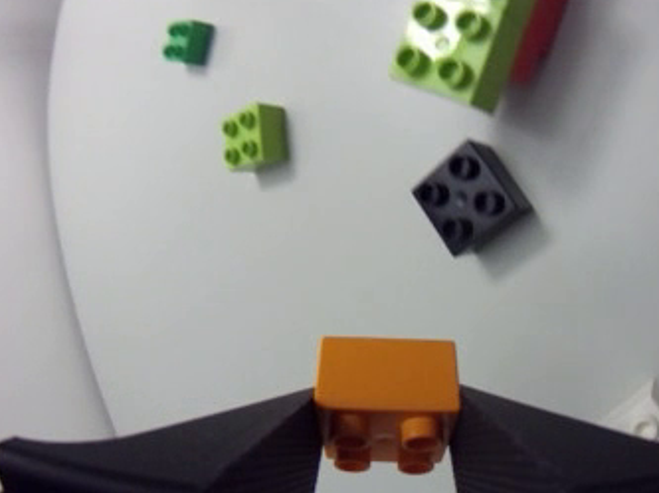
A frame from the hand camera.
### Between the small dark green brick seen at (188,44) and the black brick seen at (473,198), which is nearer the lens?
The closer one is the black brick.

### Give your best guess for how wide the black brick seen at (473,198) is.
I'd estimate 3.4 cm.

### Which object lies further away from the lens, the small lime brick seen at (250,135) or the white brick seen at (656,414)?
The more distant is the small lime brick.

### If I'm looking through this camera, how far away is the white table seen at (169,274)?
The white table seen at (169,274) sits about 33.1 cm away.

